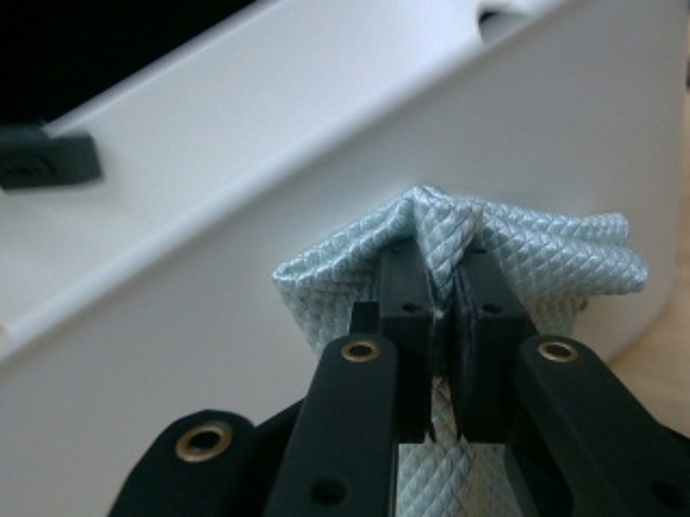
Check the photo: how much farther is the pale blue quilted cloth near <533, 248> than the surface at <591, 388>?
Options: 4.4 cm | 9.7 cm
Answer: 4.4 cm
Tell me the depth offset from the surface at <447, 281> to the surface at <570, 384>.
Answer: -3.1 cm
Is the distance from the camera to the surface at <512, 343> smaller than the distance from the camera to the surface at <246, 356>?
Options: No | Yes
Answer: Yes
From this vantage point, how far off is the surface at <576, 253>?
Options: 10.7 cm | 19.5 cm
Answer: 10.7 cm
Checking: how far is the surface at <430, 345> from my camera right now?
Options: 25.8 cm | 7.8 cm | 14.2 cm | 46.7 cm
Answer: 7.8 cm
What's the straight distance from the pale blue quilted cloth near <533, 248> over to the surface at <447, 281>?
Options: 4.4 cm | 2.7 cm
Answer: 2.7 cm
